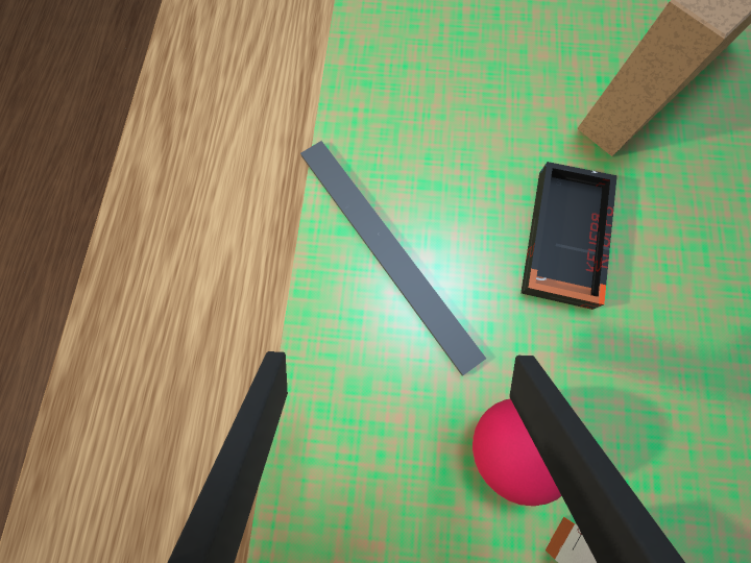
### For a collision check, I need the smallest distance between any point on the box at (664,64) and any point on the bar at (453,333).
Around 12 cm.

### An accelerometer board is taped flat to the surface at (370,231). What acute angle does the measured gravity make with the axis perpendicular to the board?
Around 0 degrees.

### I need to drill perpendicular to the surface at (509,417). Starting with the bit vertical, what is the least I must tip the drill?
Around 51 degrees.

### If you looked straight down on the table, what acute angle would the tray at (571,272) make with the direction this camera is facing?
Around 17 degrees.

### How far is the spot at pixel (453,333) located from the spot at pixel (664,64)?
Around 14 cm.

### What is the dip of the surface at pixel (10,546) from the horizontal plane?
Around 0 degrees.

